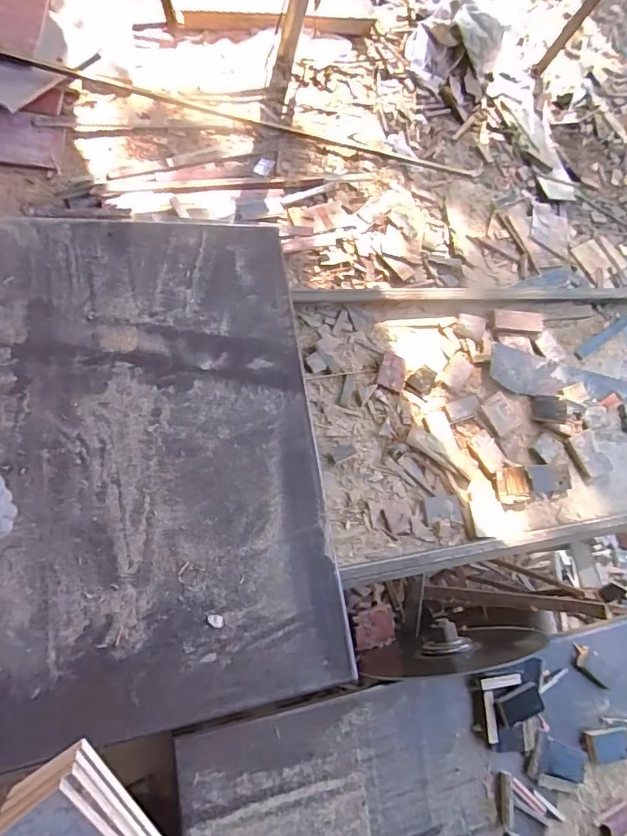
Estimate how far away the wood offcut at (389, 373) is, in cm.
89.2
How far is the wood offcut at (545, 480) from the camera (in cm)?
91.7
